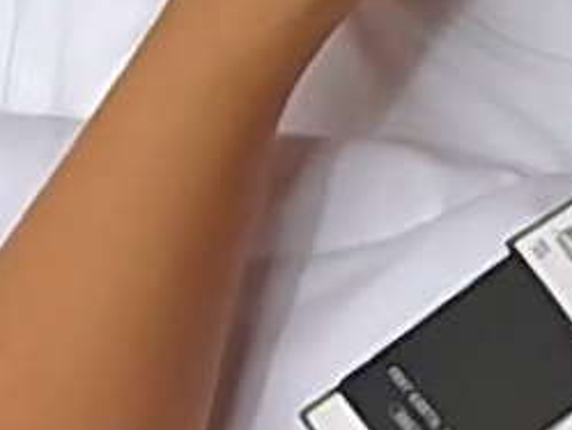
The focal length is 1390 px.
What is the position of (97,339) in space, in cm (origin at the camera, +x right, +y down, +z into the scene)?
(-4.5, 3.0, 34.3)

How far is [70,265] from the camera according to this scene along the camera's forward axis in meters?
0.34

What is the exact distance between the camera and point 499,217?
1.286 feet

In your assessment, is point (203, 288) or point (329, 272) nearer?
point (203, 288)

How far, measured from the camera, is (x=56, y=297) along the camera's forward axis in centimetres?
34.1

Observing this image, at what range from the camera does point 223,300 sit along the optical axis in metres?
0.36

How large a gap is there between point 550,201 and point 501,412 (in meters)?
0.07

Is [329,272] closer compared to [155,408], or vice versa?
[155,408]

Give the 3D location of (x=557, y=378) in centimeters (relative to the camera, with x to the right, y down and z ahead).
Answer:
(7.0, 4.2, 35.7)

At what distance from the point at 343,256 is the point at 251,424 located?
0.182ft

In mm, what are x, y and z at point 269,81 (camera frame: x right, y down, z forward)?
(-4, -34, 360)

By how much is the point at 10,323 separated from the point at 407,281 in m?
0.11

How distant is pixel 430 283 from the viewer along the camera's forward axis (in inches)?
15.24

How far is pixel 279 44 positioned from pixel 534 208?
0.09 m

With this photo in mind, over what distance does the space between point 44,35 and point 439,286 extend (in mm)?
152

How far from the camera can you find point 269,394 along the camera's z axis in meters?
0.39

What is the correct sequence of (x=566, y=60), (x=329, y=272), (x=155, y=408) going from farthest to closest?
(x=566, y=60)
(x=329, y=272)
(x=155, y=408)

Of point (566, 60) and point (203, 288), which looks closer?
point (203, 288)

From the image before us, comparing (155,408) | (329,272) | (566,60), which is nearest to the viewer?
(155,408)

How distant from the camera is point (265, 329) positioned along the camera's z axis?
39.7 cm

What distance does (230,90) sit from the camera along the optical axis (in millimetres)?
356

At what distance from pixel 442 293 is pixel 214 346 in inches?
2.60

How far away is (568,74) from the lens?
0.45m
